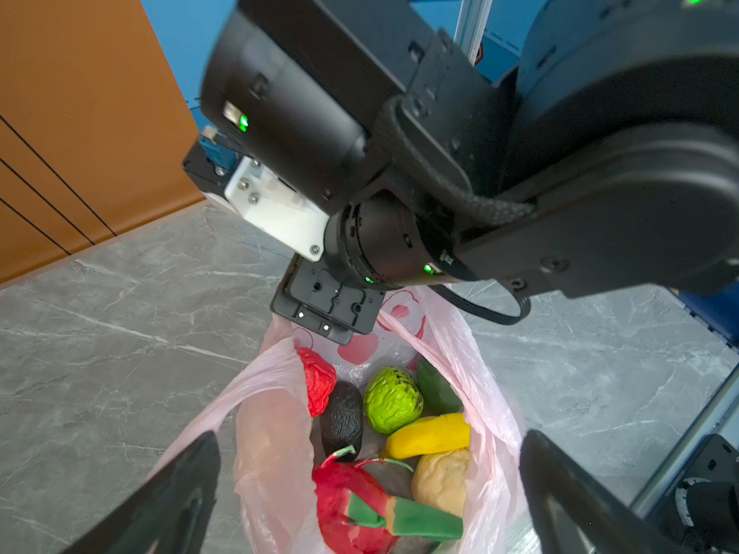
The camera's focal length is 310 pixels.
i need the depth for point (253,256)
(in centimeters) ~53.1 centimeters
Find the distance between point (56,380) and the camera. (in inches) ~16.7 inches
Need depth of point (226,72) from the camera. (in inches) ~3.6 inches
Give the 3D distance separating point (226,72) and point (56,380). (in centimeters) ~53.6 centimeters
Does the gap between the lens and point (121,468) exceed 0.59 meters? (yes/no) no
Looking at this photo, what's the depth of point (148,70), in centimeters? ~43.0 centimeters
